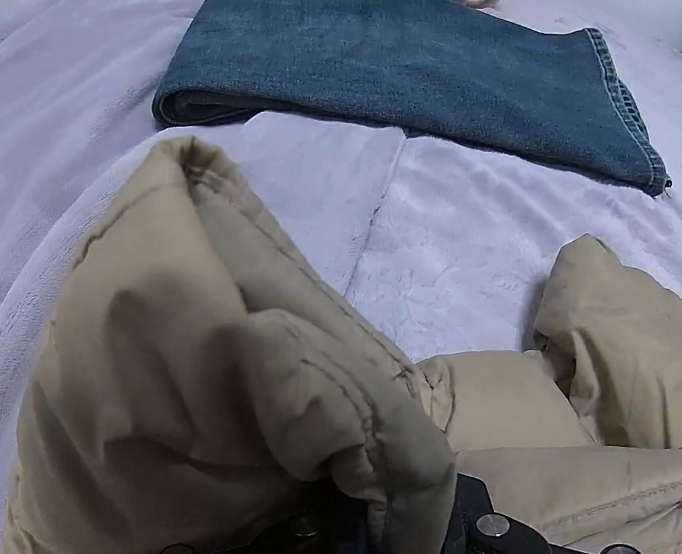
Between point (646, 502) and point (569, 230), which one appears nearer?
point (646, 502)

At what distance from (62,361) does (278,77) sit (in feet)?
0.791

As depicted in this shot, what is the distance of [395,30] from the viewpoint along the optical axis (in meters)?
0.325

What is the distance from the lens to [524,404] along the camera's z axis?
0.469 ft

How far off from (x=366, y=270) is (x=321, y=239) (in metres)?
0.027

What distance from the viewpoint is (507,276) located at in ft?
0.720

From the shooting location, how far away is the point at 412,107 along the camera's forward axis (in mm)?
277

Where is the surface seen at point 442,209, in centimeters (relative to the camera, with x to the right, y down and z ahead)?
(5.9, -4.1, 24.2)

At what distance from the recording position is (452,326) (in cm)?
19.8

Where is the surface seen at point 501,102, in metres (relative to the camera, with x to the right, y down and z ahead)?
(0.117, -0.138, 0.288)

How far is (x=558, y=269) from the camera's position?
0.187 m

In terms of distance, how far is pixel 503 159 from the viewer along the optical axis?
28.0 centimetres

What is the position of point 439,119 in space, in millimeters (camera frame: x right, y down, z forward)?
(66, -114, 280)

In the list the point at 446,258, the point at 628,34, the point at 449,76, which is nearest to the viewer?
the point at 446,258

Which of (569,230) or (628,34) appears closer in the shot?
(569,230)

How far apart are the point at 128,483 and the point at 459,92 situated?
311 mm

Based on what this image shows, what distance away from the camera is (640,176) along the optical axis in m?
0.284

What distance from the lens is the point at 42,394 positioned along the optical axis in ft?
0.273

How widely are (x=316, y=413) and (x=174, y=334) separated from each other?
1.26 inches

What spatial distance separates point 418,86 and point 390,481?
284 mm

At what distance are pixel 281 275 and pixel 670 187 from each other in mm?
408

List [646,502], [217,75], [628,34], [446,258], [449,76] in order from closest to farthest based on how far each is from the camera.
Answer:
[646,502], [446,258], [217,75], [449,76], [628,34]
